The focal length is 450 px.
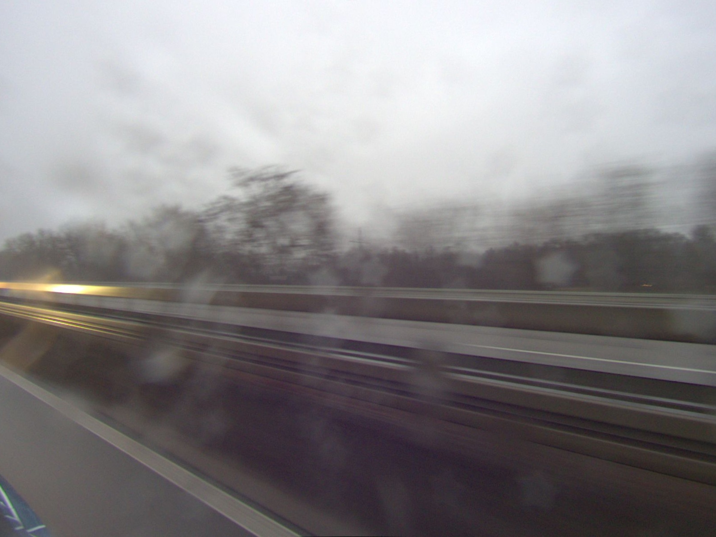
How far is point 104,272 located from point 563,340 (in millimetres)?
55570

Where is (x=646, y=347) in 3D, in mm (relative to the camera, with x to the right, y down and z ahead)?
(1562, 418, 2431)

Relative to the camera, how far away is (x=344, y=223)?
89.5 feet

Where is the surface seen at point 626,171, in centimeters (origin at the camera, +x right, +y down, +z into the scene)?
(1076, -379, 1799)

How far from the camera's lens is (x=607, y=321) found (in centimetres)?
260

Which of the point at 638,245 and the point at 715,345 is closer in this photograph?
the point at 715,345

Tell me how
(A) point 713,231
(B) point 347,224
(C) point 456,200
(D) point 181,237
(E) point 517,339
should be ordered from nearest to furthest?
(E) point 517,339
(A) point 713,231
(C) point 456,200
(B) point 347,224
(D) point 181,237

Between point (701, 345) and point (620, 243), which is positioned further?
point (620, 243)

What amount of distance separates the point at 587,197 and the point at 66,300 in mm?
18995

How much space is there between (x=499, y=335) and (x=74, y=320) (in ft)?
26.1

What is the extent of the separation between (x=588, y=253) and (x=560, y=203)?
325 cm

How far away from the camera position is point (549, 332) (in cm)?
275

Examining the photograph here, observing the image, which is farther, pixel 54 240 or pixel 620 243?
pixel 54 240

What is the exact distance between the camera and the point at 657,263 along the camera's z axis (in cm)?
1708

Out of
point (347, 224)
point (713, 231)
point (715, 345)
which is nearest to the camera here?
point (715, 345)

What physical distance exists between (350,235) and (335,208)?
478 centimetres

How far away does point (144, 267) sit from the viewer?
4446cm

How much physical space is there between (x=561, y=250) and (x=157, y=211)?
4693 centimetres

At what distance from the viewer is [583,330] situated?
266cm

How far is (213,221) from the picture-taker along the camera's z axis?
33.6 metres

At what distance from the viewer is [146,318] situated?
792cm

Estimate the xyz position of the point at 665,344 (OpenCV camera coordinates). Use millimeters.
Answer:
(1618, 387, 2365)

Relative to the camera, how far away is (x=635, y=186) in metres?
18.8
